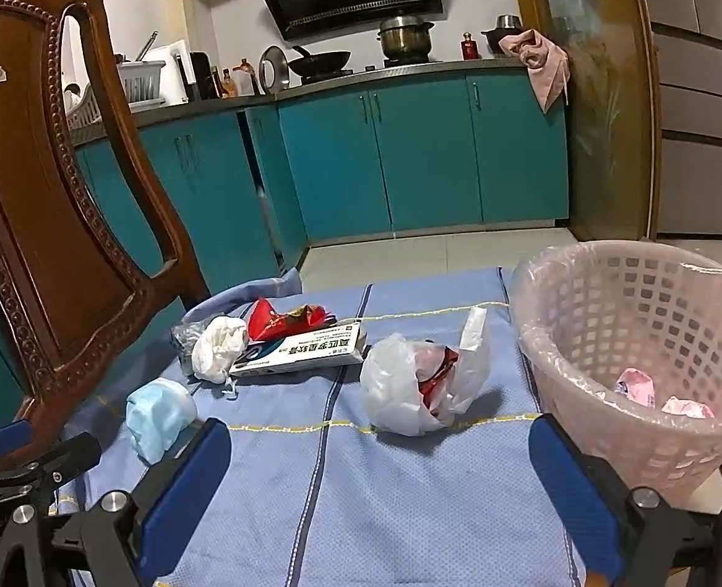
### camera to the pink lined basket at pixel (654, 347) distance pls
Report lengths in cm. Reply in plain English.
Looking through the camera, the pink lined basket at pixel (654, 347) is about 34.5 cm away.

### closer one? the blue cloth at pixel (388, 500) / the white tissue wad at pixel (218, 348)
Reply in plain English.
Comparing the blue cloth at pixel (388, 500) with the white tissue wad at pixel (218, 348), the nearer to the camera is the blue cloth.

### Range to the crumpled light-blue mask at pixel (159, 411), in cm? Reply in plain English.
In this image, the depth of the crumpled light-blue mask at pixel (159, 411) is roughly 28.3 cm.

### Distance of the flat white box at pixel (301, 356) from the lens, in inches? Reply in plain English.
Looking through the camera, the flat white box at pixel (301, 356) is about 13.1 in away.

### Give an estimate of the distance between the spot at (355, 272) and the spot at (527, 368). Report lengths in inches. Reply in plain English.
The real-world distance between the spot at (355, 272) and the spot at (527, 368) is approximately 50.7 in.

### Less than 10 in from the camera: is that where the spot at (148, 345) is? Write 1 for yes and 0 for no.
0

